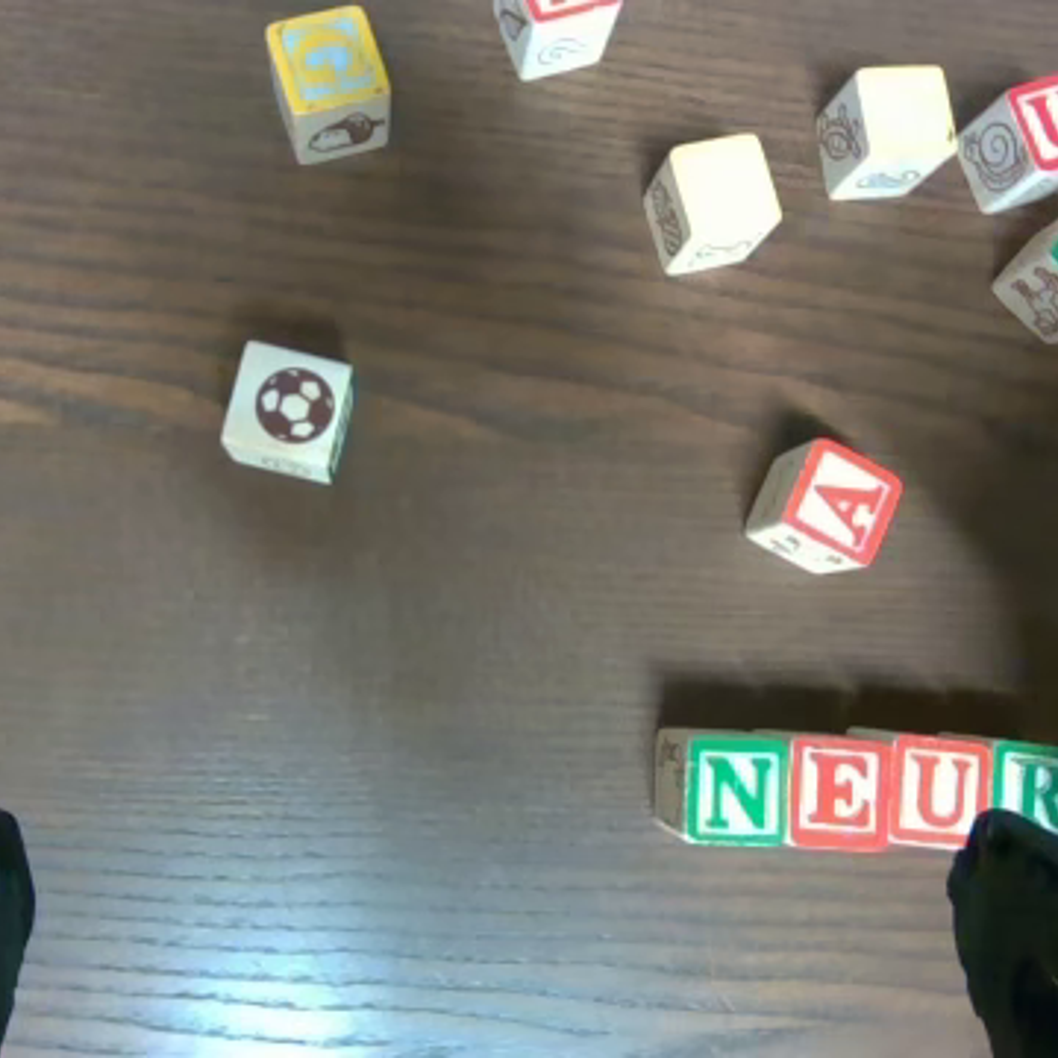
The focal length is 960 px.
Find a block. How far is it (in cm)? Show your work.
Position in the image: (321, 45)
Edge pixels: (276, 98), (385, 71)
Span in pixels = √((385 - 276)² + (98 - 71)²) = 112 px
Real span ≈ 3.3 cm
Distance from the camera = focal length × real span / span in pixels = 960 × 3.3 / 112 = 28.3 cm
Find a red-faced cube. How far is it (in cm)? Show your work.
Position in the image: (824, 504)
Edge pixels: (799, 566), (850, 451)
Span in pixels = √((850 - 799)² + (566 - 451)²) = 126 px
Real span ≈ 3.9 cm
Distance from the camera = focal length × real span / span in pixels = 960 × 3.9 / 126 = 29.7 cm
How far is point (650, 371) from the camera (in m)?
0.31
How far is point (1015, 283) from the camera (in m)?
0.32
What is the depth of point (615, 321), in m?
0.31
